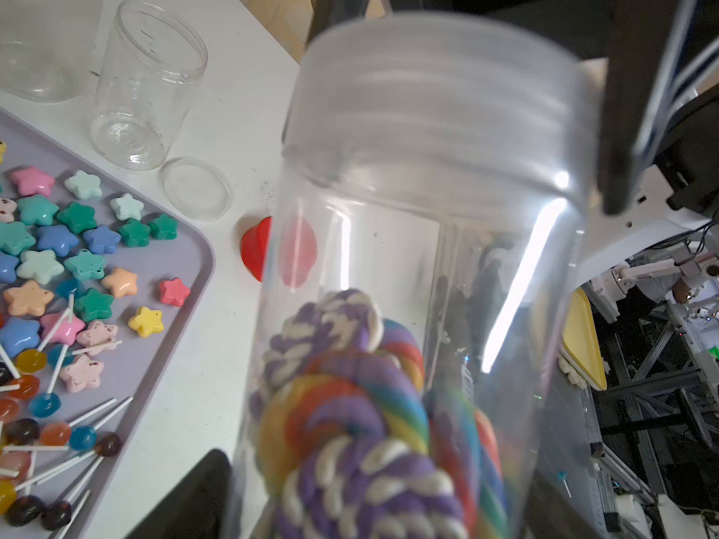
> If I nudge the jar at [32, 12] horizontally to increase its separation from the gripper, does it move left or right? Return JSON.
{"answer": "left"}
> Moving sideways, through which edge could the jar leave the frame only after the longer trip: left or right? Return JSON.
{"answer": "right"}
